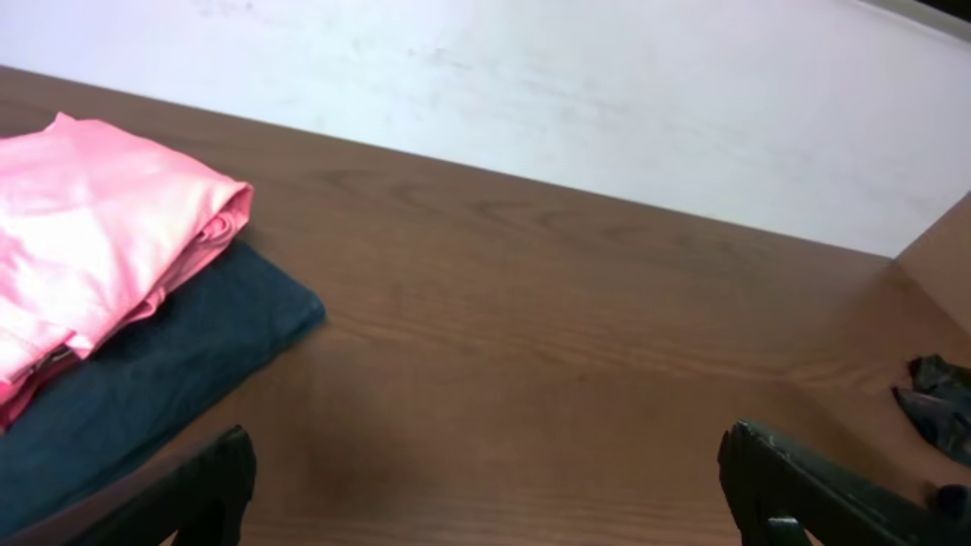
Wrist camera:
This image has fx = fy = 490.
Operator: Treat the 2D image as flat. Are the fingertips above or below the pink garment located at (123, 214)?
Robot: below
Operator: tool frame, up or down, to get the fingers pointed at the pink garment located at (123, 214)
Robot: down
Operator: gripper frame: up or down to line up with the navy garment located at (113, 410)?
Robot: down
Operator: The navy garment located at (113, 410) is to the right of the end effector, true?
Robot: no
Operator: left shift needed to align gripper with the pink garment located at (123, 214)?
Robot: yes
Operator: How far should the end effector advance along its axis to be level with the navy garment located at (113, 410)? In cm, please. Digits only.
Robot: 15.6
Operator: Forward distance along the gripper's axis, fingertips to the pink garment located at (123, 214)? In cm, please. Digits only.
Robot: 23.2
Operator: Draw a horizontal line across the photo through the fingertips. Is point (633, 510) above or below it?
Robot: below
